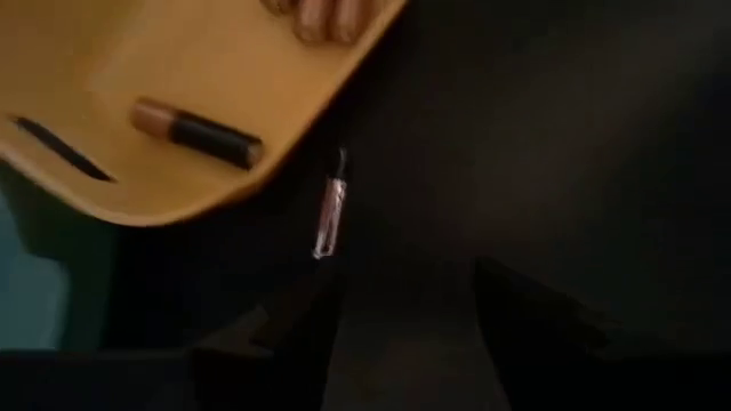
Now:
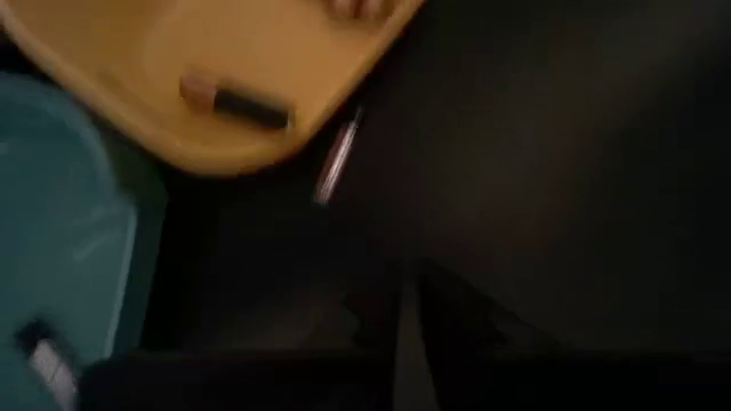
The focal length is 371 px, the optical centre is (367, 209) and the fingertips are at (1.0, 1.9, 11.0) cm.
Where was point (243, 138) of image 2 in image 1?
[199, 176]
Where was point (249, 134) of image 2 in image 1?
[206, 171]
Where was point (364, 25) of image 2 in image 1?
[340, 43]
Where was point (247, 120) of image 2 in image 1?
[205, 154]
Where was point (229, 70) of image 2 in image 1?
[189, 100]
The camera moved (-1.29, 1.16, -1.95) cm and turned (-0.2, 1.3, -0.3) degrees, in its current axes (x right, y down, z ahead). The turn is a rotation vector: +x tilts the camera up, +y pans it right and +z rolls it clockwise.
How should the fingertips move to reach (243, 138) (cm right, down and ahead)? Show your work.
Same point in image 1: (199, 176)
Lens distortion: small
With the camera's turn undone = (199, 176) rotated by (0.2, -1.3, 0.3) degrees = (189, 173)
Parallax in x = 189 - 243 = -54 px
Pixels from centre = 189 - 367 = -178 px
Depth = (focal length * move right - pixels from centre * move ahead) / parallax = (371 * (-1.29) - (-178) * (-1.95)) / (-54) = (-478.59 - 347.1) / (-54) = -825.69 / (-54) = 15.3 cm
Right of the camera = (x - centre x) * depth / focal length = (243 - 367) * 15.3 / 371 = -5.1 cm
Down from the camera = (y - centre y) * depth / focal length = (138 - 209) * 15.3 / 371 = -2.9 cm
From the fingertips = (right, down, depth) - fingertips = (-5.1, -2.9, 15.3) - (1.0, 1.9, 11.0) = (-6.1, -4.8, 4.3) cm
Would closing now pinch that exact spot? no
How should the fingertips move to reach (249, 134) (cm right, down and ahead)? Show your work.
Same point in image 1: (206, 171)
Lens distortion: small
With the camera's turn undone = (206, 171) rotated by (0.2, -1.3, 0.3) degrees = (196, 168)
Parallax in x = 196 - 249 = -53 px
Pixels from centre = 196 - 367 = -171 px
Depth = (focal length * move right - pixels from centre * move ahead) / parallax = (371 * (-1.29) - (-171) * (-1.95)) / (-53) = (-478.59 - 333.45) / (-53) = -812.04 / (-53) = 15.3 cm
Right of the camera = (x - centre x) * depth / focal length = (249 - 367) * 15.3 / 371 = -4.9 cm
Down from the camera = (y - centre y) * depth / focal length = (134 - 209) * 15.3 / 371 = -3.1 cm
From the fingertips = (right, down, depth) - fingertips = (-4.9, -3.1, 15.3) - (1.0, 1.9, 11.0) = (-5.9, -5.0, 4.3) cm
Would closing now pinch that exact spot? no
